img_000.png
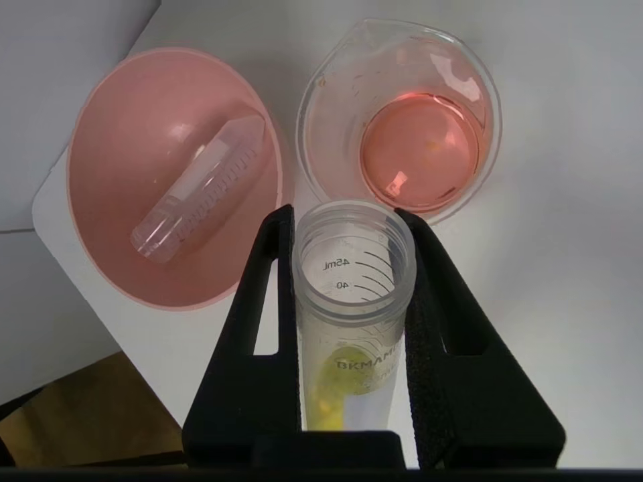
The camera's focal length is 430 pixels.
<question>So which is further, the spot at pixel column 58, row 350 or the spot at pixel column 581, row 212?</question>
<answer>the spot at pixel column 58, row 350</answer>
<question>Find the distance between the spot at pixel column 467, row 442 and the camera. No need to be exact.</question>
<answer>6 centimeters</answer>
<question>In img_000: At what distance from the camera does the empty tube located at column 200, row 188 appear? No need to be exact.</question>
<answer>28 centimeters</answer>
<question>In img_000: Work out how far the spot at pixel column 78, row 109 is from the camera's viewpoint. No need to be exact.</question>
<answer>34 centimeters</answer>
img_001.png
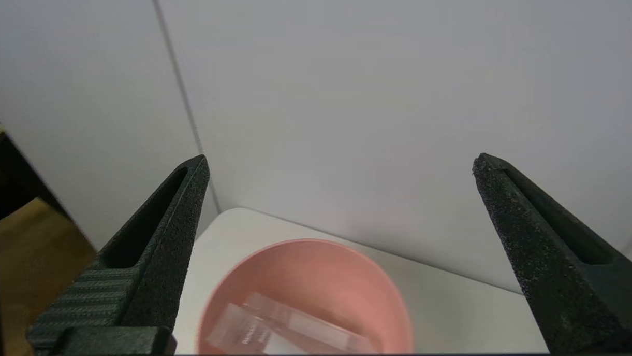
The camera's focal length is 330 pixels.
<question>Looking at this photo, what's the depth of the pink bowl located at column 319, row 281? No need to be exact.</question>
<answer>30 centimeters</answer>
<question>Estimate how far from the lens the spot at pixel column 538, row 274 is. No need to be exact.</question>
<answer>8 centimeters</answer>
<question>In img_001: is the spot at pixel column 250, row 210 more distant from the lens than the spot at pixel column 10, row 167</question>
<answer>no</answer>
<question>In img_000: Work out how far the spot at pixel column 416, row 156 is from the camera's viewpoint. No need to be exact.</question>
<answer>27 centimeters</answer>
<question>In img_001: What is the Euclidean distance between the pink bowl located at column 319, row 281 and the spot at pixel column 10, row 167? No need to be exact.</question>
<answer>91 centimeters</answer>
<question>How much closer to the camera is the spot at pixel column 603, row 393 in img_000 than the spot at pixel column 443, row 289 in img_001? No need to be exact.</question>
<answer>8 centimeters</answer>
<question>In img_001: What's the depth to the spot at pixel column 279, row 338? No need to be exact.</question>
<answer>26 centimeters</answer>
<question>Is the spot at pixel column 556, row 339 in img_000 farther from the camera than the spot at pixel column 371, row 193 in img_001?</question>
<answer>no</answer>
